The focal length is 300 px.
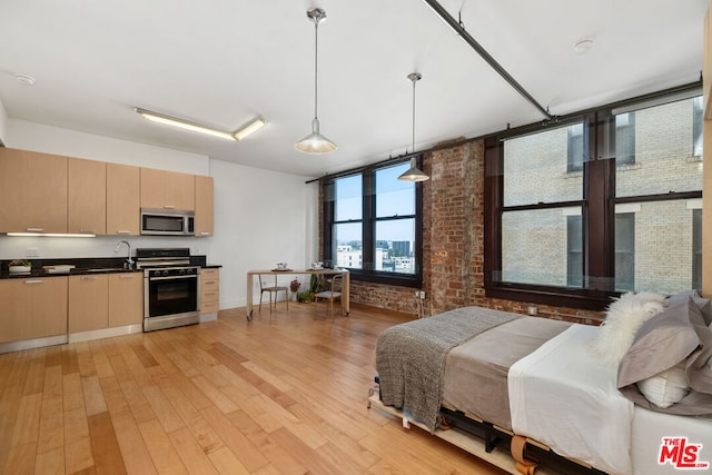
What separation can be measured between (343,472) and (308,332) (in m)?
2.82

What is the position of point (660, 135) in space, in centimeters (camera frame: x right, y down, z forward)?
(319, -107, 312)

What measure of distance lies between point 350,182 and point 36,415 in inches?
221

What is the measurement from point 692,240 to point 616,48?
2.07m

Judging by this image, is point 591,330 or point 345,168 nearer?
point 591,330

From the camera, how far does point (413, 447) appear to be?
199cm

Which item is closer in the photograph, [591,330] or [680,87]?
[591,330]

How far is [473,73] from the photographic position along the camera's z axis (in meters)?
2.88

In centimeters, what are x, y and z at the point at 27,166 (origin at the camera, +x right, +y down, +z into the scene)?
(-428, -93, 386)

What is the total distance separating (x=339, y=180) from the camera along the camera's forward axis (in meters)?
6.93

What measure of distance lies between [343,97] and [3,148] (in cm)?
428

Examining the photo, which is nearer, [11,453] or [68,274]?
[11,453]

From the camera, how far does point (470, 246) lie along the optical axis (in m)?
4.57

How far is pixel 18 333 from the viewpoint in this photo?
12.0 feet

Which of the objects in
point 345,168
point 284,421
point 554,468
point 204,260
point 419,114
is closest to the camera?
point 554,468

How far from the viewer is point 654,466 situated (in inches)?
51.2

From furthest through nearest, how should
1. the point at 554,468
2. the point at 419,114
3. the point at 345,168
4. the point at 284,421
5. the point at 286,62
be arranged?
the point at 345,168 > the point at 419,114 > the point at 286,62 > the point at 284,421 > the point at 554,468

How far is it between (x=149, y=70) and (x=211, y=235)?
10.5ft

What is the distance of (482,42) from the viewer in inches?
95.8

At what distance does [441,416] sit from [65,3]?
12.7ft

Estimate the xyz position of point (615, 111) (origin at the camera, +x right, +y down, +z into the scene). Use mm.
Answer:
(2904, -1405, 3320)

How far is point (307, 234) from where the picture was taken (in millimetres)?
7520

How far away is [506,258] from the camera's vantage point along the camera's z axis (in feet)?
14.0
